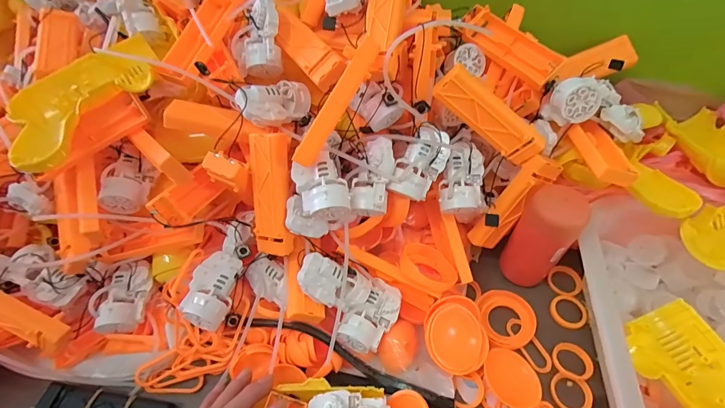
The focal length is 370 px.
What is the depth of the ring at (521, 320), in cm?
37.5
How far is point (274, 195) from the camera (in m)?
0.322
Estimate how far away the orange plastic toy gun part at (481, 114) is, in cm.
32.5
